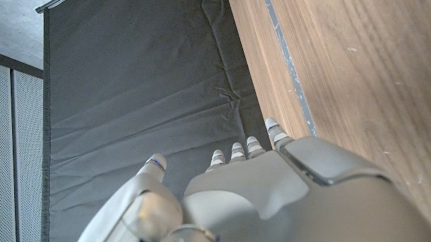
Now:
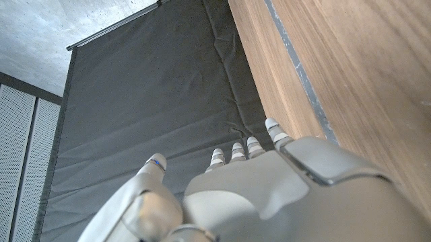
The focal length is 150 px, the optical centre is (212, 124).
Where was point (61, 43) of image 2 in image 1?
[28, 4]
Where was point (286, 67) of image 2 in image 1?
[268, 28]
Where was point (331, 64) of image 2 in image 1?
[300, 22]
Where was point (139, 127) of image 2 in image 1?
[130, 95]
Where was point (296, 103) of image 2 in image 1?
[276, 63]
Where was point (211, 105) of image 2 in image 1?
[200, 72]
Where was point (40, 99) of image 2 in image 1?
[16, 71]
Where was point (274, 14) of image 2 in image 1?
out of view
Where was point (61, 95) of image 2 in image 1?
[39, 65]
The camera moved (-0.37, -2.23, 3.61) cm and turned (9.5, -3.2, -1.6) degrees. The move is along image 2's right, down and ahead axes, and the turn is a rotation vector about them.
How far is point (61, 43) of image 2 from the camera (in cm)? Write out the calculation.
In image 1: (28, 4)
Lens distortion: small, but non-square pixels can throw off triangulation
Depth by eye ≈ 93.3 cm
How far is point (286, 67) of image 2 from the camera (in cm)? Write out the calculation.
In image 1: (268, 28)
Lens distortion: small, but non-square pixels can throw off triangulation
Depth by eye ≈ 25.8 cm
